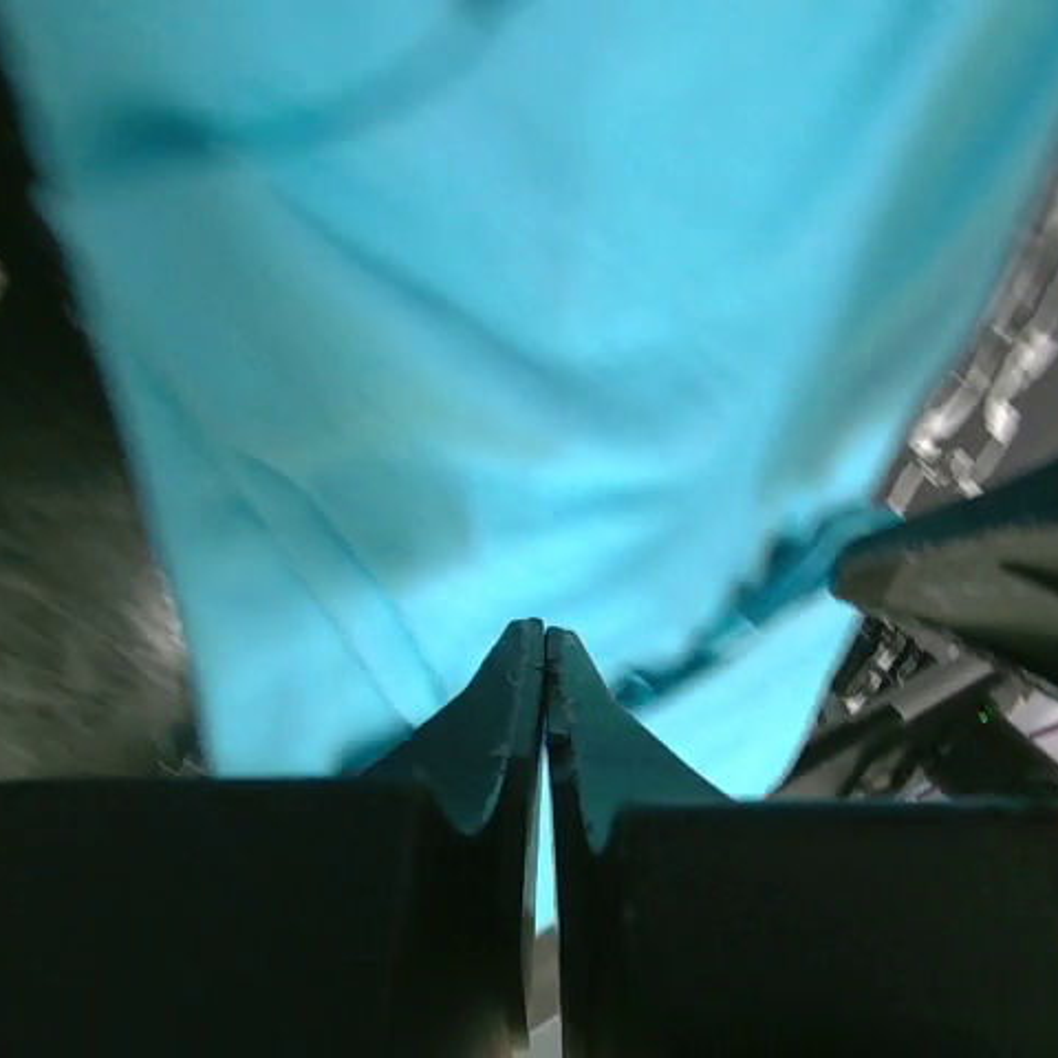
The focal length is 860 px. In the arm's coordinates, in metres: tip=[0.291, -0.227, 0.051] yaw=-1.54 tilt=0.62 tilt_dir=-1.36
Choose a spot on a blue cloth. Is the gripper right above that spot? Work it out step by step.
Blue cloth: pixel (556, 309)
Spot straight below the gripper: (448, 536)
Offset right in the picture ~ 0.025 m
Offset up in the picture ~ 0.041 m
Picture right, in the arm's axes = (cos(yaw), sin(yaw)) = (cos(-1.54), sin(-1.54)) = (0.031, -1.000)
Picture up, in the arm's axes = (-sin(yaw), cos(yaw)) = (1.000, 0.031)
Move = offset right * picture right + offset up * picture up = 0.025 * (0.031, -1.000) + 0.041 * (1.000, 0.031) = (0.042, -0.024) m
New position = tip + move = (0.291, -0.227) + (0.042, -0.024) = (0.333, -0.251) m
Length of the move = sqrt(0.042**2 + (-0.024)**2) = 0.048 m
Lined up (within 0.02 m)? 0.048 >= 0.02, so no
